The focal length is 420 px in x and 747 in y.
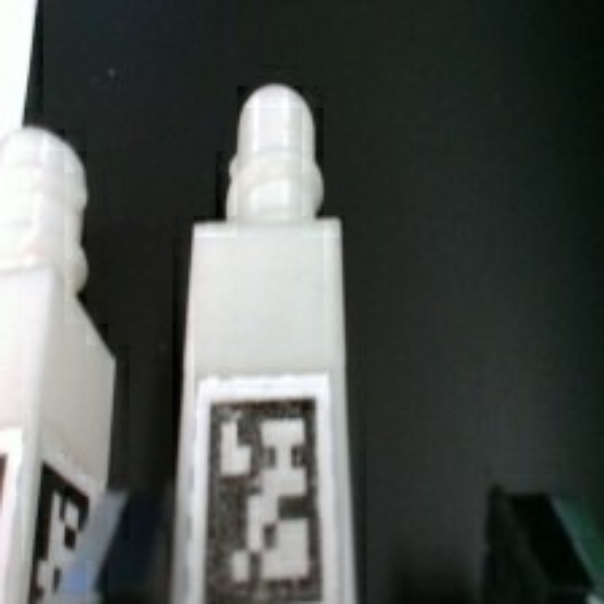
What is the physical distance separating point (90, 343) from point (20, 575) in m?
0.034

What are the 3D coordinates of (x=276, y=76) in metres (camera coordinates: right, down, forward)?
(-0.010, -0.041, 0.139)

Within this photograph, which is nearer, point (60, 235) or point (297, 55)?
point (60, 235)

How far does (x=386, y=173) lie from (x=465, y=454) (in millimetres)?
51

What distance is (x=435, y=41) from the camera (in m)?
0.142

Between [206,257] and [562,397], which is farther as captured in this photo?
[562,397]

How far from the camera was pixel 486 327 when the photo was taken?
0.378ft

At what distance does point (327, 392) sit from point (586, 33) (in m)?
0.124

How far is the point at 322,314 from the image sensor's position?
84 millimetres

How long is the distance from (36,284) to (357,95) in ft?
0.308

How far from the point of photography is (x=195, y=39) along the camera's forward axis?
144 millimetres

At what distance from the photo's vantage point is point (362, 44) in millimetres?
142

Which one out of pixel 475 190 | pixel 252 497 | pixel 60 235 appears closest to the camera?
pixel 252 497

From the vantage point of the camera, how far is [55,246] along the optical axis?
9.9 cm

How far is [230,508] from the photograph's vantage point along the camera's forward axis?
74 millimetres

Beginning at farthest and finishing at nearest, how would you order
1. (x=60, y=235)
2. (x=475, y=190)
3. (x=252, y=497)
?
(x=475, y=190) > (x=60, y=235) > (x=252, y=497)

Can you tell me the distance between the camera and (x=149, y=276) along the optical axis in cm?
12.1

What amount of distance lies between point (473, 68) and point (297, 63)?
57 mm

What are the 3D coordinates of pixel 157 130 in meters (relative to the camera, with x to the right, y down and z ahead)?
(-0.047, -0.029, 0.134)

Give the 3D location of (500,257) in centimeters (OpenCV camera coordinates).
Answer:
(5.5, -0.6, 12.1)

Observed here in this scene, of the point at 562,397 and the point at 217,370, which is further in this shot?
the point at 562,397

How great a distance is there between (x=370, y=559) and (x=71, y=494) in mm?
66

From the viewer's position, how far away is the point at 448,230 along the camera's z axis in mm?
123
